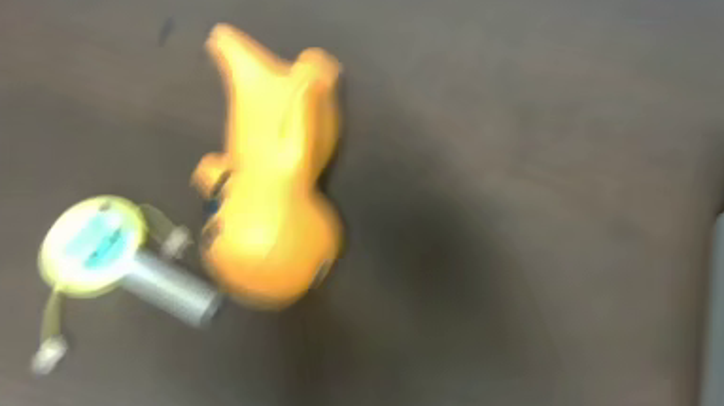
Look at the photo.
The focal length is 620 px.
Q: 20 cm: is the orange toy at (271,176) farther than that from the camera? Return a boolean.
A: true
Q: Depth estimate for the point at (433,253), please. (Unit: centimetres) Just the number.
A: 36.1
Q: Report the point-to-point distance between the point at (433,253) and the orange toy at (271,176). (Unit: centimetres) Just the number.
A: 11.2
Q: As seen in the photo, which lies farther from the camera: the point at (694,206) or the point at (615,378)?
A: point at (694,206)
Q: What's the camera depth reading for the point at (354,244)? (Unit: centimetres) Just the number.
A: 36.0
